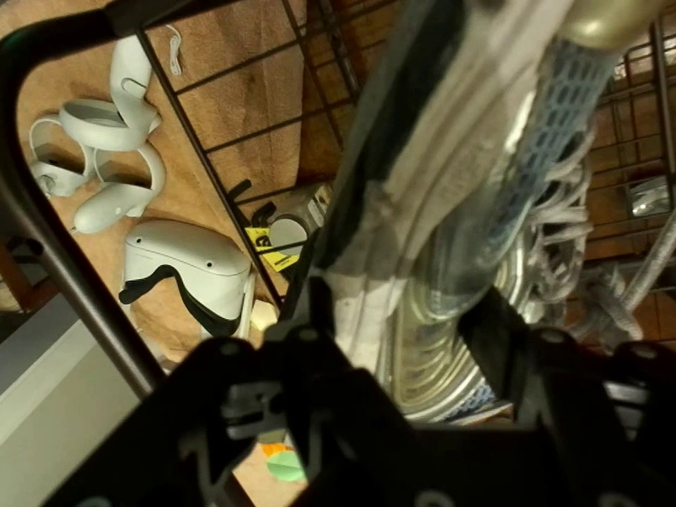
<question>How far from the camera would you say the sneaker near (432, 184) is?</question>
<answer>Its depth is about 13.2 centimeters.</answer>
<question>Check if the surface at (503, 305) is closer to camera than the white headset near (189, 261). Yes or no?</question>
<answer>yes</answer>
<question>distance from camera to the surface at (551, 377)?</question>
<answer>I'd say 10.4 centimeters.</answer>
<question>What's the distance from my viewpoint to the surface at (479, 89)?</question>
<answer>Around 11.7 centimeters.</answer>
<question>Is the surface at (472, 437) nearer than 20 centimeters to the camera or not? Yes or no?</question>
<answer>yes</answer>
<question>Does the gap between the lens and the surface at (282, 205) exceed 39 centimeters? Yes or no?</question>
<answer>yes</answer>
